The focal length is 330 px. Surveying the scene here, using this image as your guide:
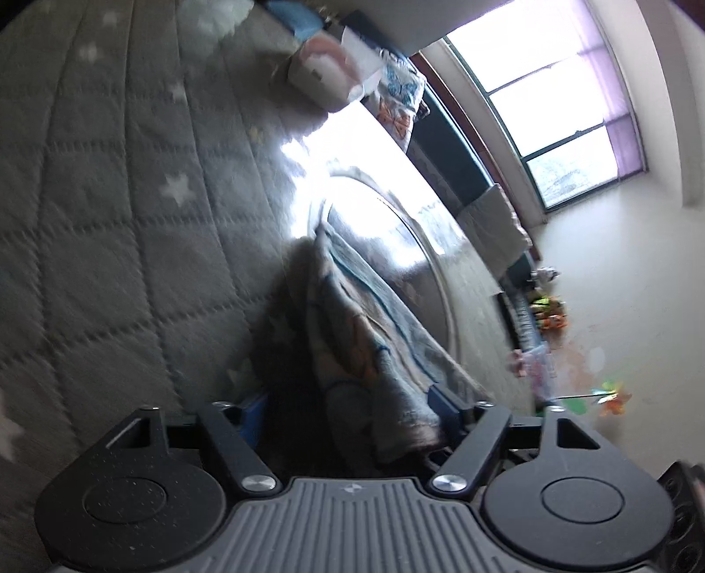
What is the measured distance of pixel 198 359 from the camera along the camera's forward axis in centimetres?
14.6

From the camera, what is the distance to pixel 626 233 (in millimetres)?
2045

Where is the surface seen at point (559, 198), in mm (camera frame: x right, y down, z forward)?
(2059, -1114, 2682)

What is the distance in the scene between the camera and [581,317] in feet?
6.860

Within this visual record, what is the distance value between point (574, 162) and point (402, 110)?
83.79 inches

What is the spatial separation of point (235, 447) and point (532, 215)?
3.356 metres

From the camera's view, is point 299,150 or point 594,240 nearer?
point 299,150

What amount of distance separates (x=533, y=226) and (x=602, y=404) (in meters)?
1.941

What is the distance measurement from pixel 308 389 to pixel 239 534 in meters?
0.152

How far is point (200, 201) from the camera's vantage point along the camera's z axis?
177 millimetres

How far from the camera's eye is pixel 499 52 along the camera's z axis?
5.852 feet

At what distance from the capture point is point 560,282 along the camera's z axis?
2.377m

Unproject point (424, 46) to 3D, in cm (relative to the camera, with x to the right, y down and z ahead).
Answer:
(40.0, -149.1, 138.4)

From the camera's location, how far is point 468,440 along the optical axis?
0.081 metres

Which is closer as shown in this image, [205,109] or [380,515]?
[380,515]

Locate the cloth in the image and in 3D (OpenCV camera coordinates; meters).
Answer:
[366,348], at (0.007, 0.021, 0.173)

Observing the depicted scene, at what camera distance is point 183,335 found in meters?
0.144

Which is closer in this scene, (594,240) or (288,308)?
(288,308)
